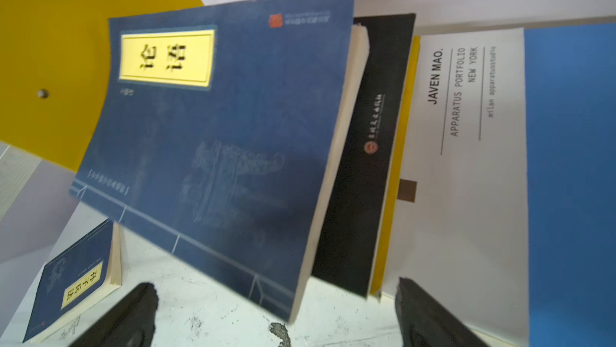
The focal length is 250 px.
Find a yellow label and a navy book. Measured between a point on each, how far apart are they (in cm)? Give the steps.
Yellow label: at (168, 57), depth ~ 16.3 cm
Navy book: at (212, 158), depth ~ 13.5 cm
Difference in the image plane ~ 7.0 cm
Depth difference = 16.3 - 13.5 = 2.8 cm
Straight-line distance = sqrt(difference in the image plane**2 + depth difference**2) = sqrt(7.0**2 + 2.8**2) = 7.5 cm
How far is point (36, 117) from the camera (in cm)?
16.6
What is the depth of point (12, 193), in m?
0.402
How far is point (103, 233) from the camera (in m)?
0.470
